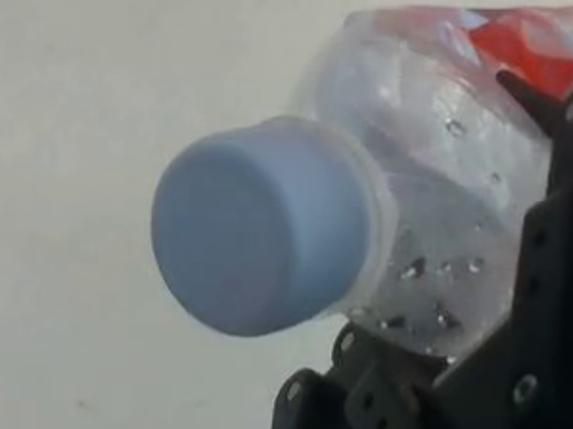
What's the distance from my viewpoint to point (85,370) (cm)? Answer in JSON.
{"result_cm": 54.5}
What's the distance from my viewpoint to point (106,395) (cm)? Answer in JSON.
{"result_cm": 56.6}
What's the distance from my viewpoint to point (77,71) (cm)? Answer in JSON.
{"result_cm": 41.9}
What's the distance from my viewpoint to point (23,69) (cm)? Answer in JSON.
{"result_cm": 40.7}
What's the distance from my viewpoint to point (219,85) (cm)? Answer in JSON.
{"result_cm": 45.8}
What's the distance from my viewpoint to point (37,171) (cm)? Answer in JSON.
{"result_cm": 44.2}
